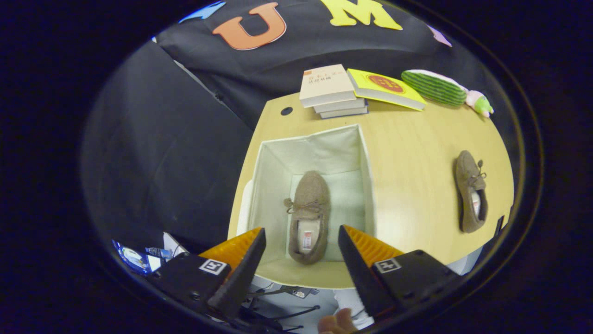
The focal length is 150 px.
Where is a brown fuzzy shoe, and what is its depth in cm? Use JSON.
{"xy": [309, 207], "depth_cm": 33.5}
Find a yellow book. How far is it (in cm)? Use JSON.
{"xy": [380, 87], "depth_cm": 35.3}
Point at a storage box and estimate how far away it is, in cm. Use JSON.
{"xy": [328, 152], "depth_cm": 29.1}
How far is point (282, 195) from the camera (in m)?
0.35
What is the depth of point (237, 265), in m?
0.08
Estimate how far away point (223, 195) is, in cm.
85.6
